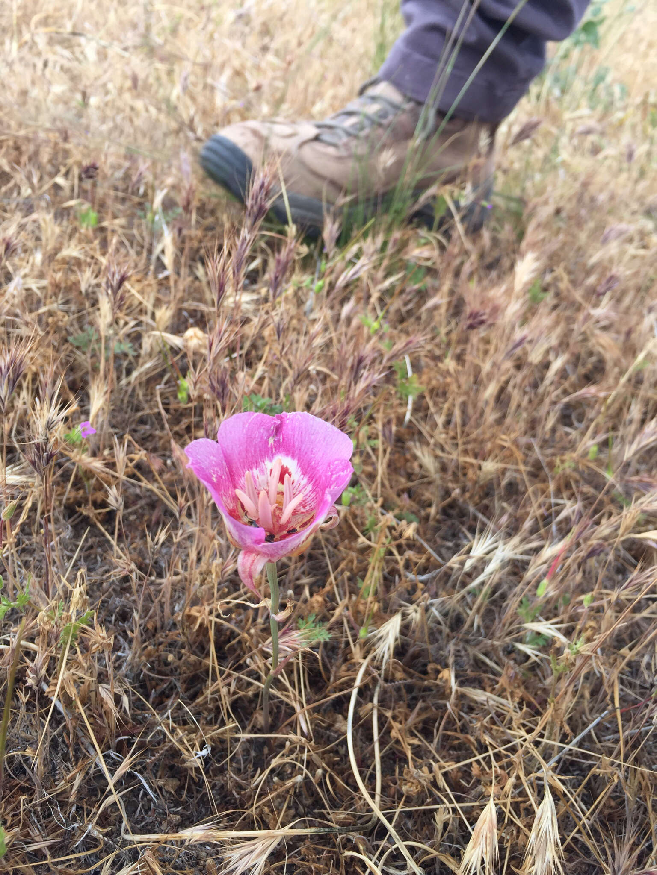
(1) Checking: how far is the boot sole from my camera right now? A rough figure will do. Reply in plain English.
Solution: 94 centimetres.
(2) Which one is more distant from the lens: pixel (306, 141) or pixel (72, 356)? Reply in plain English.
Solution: Farther: pixel (306, 141)
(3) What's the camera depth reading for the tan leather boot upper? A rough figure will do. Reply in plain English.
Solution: Close to 94 centimetres.
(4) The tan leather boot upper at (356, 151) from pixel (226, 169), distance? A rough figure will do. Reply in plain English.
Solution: Close to 13 centimetres.
